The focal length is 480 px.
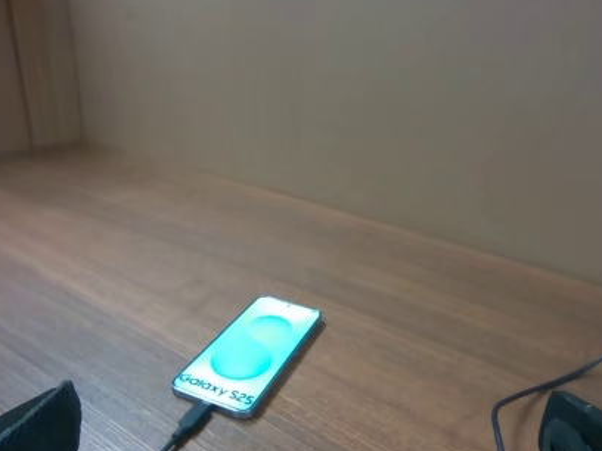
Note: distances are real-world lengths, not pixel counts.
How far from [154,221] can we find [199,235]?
3.06 inches

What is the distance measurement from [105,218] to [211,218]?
0.460 ft

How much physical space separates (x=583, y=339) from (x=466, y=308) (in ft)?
0.36

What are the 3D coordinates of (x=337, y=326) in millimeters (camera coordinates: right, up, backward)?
(34, -95, -447)

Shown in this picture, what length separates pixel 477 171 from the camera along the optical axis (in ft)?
1.97

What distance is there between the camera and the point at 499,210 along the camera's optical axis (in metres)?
0.60

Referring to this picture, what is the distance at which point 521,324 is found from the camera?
0.46 meters

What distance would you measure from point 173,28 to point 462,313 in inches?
25.86

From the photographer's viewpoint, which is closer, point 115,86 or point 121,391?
point 121,391

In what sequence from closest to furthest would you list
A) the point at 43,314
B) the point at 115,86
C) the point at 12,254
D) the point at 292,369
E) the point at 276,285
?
1. the point at 292,369
2. the point at 43,314
3. the point at 276,285
4. the point at 12,254
5. the point at 115,86

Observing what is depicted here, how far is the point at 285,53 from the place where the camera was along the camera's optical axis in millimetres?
708

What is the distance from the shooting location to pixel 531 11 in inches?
20.39

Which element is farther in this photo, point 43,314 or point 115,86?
point 115,86

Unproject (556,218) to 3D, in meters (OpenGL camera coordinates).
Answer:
(0.306, 0.008, -0.564)

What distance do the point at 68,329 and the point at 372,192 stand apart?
43.4 cm

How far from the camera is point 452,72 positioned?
22.95 inches

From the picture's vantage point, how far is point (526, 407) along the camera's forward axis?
359 millimetres

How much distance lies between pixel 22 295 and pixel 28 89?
626mm

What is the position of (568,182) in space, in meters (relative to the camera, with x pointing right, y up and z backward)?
(0.309, 0.050, -0.545)

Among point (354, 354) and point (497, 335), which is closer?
point (354, 354)

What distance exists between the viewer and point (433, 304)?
1.608 feet

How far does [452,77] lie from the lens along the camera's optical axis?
23.02 inches

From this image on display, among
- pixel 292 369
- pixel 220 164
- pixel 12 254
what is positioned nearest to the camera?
pixel 292 369
